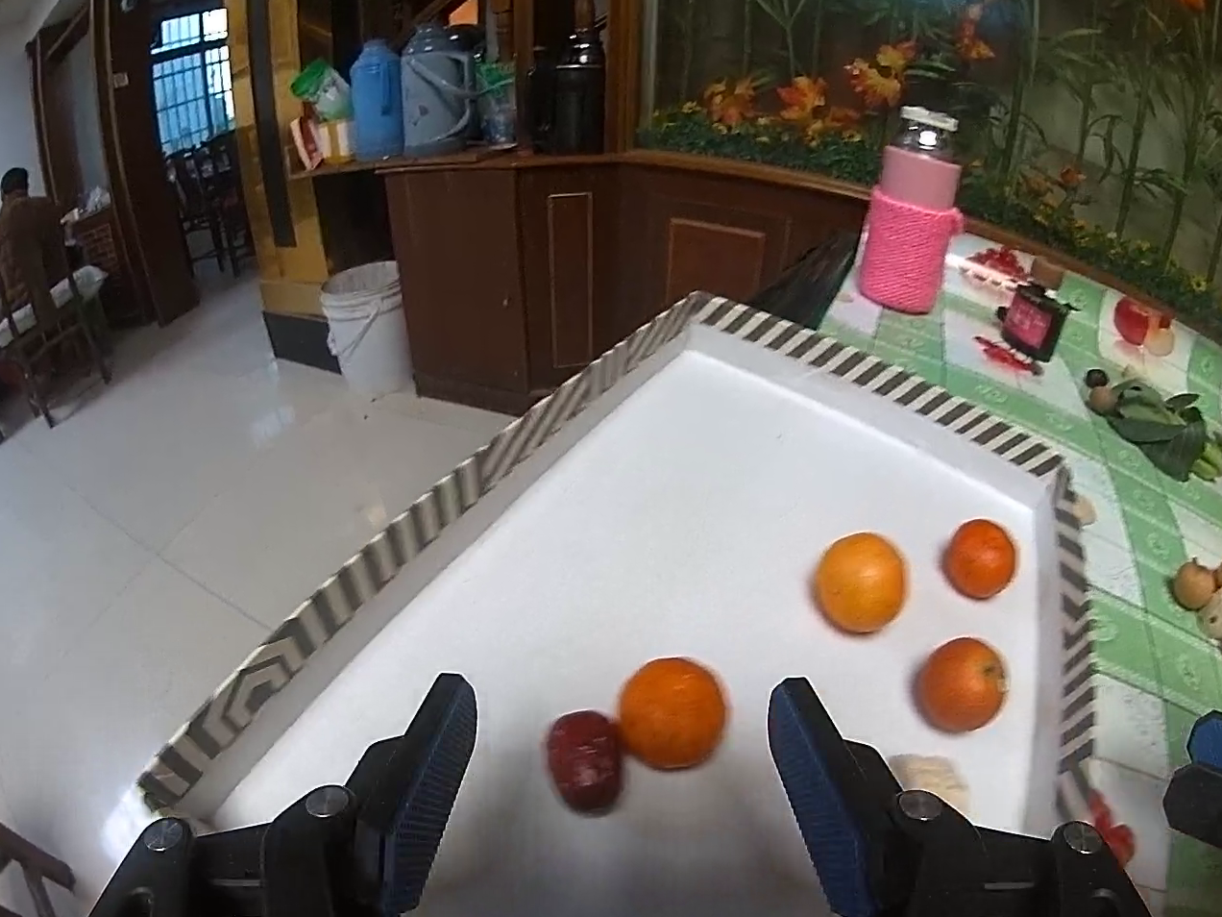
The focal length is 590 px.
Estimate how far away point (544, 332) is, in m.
1.475
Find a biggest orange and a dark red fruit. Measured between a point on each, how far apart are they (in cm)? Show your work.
Biggest orange: at (672, 710), depth ≈ 14.9 cm
Dark red fruit: at (581, 741), depth ≈ 14.6 cm
Offset in the image plane ≈ 2.5 cm
Depth offset = 14.9 − 14.6 = 0.3 cm
Distance = √(offset in the image plane² + depth offset²) = √(2.5² + 0.3²) = 2.5 cm
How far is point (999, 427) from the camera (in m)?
0.255
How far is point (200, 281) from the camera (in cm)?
286.2
